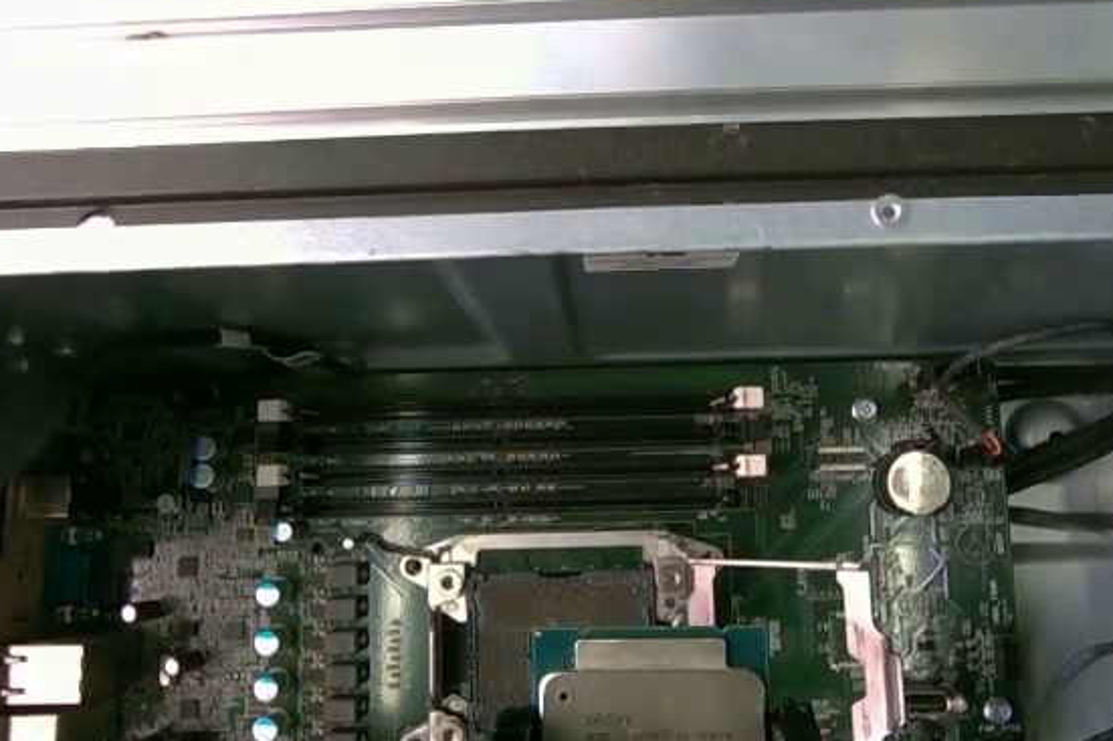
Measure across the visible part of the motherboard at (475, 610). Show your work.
Physical size ≈ 29.9 cm
Endpoints: (47, 631), (1010, 585)
Apparent size = √((1010 − 47)² + (631 − 585)²) = 964 px
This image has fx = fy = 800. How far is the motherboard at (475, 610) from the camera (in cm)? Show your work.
Distance from the camera = focal length × physical size ÷ apparent size = 800 × 29.9 ÷ 964 = 24.8 cm
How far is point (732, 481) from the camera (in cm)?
24.9
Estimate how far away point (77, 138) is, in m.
0.306
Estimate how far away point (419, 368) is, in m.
0.263
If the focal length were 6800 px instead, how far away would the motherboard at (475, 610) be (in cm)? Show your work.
Distance from the camera = focal length × physical size ÷ apparent size = 6800 × 29.9 ÷ 964 = 210.9 cm
